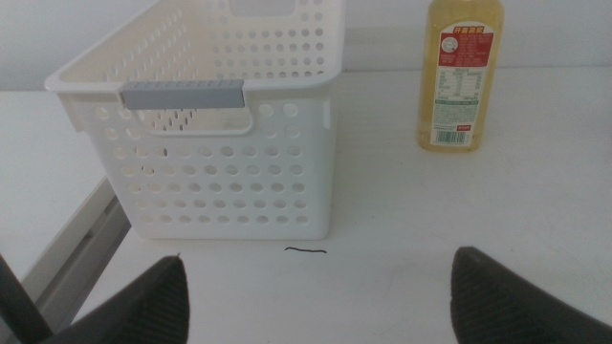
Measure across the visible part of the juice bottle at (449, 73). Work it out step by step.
Real size ≈ 5.7 cm
Edges: (423, 71), (492, 78)
Apparent size = √((492 − 423)² + (78 − 71)²) = 69 px
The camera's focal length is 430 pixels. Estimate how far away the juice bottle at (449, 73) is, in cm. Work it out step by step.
Depth = focal length × real size ÷ apparent size = 430 × 5.7 ÷ 69 = 35.5 cm
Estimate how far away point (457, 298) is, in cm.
11.5
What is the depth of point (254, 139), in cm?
27.4
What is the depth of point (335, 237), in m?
0.342
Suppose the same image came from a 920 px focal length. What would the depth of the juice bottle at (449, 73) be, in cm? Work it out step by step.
Depth = focal length × real size ÷ apparent size = 920 × 5.7 ÷ 69 = 76.0 cm
